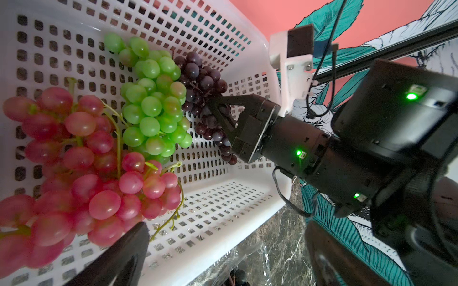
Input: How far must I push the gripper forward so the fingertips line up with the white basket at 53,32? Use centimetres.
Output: I'd say 12 centimetres.
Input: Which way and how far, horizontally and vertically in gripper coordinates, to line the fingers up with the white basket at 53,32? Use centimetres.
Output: Move 17 centimetres to the left and 10 centimetres up.
